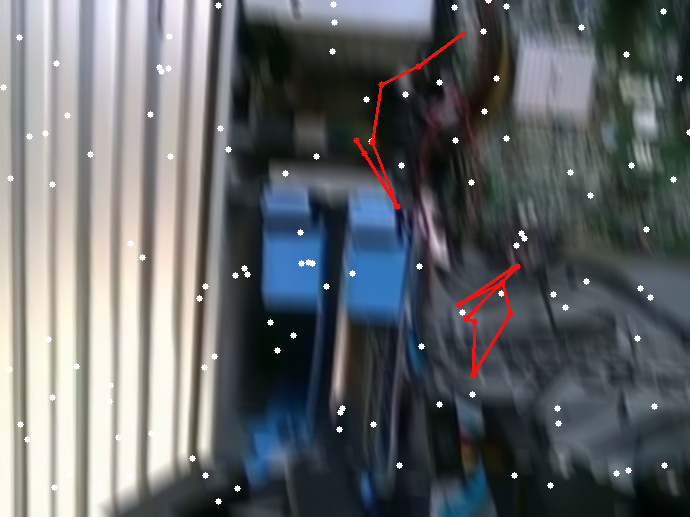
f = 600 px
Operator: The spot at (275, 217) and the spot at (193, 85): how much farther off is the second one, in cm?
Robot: Approximately 14.4 cm.
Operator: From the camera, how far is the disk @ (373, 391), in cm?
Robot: Approximately 22.6 cm.
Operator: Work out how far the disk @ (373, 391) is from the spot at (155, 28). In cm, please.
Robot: Approximately 25.9 cm.
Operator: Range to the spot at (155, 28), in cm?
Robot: Approximately 35.6 cm.
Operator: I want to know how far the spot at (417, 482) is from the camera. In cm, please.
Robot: Approximately 23.4 cm.
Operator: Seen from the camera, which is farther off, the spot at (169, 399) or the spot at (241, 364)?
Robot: The spot at (169, 399).
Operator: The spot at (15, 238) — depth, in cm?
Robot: Approximately 37.5 cm.
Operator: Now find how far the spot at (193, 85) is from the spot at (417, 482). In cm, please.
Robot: Approximately 25.8 cm.
